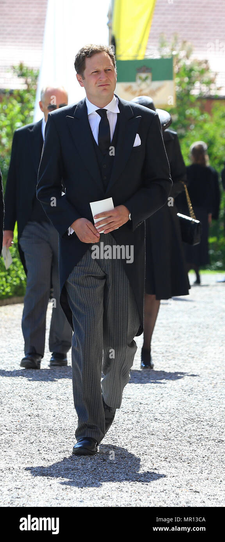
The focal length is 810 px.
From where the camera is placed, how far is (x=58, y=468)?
12.5 ft

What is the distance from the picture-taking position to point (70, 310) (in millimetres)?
4148

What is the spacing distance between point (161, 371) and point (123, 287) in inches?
103

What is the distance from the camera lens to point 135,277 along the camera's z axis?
403 cm

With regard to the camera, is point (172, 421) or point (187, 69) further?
point (187, 69)

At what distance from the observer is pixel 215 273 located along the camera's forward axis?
1719 cm

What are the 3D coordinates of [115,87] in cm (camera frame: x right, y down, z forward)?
(1, -92, 406)

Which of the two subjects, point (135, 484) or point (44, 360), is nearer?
point (135, 484)

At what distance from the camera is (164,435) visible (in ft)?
14.7

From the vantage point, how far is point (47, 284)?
6.56 meters

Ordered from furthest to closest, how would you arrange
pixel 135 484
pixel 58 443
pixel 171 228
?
pixel 171 228 > pixel 58 443 > pixel 135 484

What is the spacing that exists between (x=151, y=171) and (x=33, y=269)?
257cm

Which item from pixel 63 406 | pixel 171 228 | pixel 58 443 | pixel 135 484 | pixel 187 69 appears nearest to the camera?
pixel 135 484

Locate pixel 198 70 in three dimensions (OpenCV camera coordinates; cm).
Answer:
(228, -531, 2141)

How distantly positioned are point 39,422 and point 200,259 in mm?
9167

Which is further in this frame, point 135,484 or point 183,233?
point 183,233

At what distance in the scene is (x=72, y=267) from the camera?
3.95 m

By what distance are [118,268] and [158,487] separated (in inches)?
42.4

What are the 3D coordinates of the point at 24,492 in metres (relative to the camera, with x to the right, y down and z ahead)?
(-0.37, 0.94, 3.43)

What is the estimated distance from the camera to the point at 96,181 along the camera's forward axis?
156 inches

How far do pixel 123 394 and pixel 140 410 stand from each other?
0.56 metres

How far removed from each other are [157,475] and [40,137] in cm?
344

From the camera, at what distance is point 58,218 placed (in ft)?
13.0
